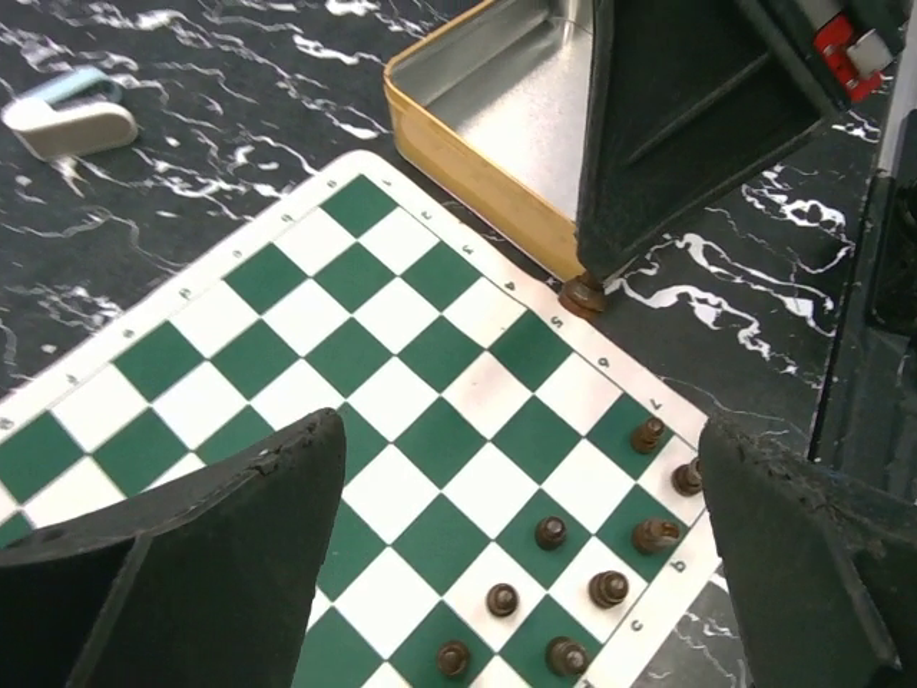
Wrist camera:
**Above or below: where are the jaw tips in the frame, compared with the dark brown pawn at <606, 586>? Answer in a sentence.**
In the frame, the jaw tips are above the dark brown pawn at <606, 586>.

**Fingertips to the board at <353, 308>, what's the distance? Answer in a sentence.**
It measures 240 mm.

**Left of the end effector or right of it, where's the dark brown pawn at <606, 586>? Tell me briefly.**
Right, no doubt.

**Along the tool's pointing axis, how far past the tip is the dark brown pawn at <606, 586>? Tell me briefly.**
19 mm ahead.

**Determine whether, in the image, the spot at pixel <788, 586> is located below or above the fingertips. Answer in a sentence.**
In the image, the spot at pixel <788, 586> is below the fingertips.

